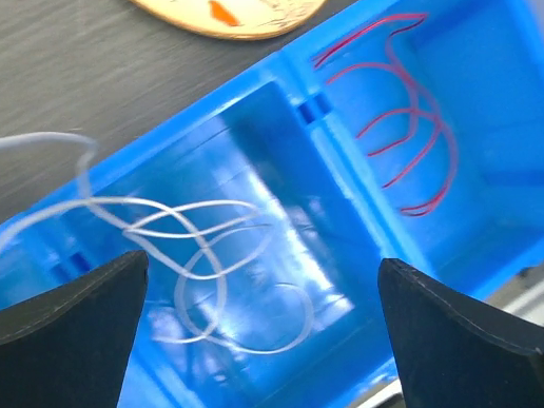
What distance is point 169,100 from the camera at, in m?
It's about 0.316 m away.
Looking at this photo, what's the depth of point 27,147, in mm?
Roughly 297 mm from the viewpoint.
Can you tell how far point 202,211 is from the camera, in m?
Estimated at 0.322 m.
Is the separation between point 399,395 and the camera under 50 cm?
Yes.
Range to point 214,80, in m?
Point 214,80 sits about 0.323 m away.
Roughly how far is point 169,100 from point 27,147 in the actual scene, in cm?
About 10.7 cm.
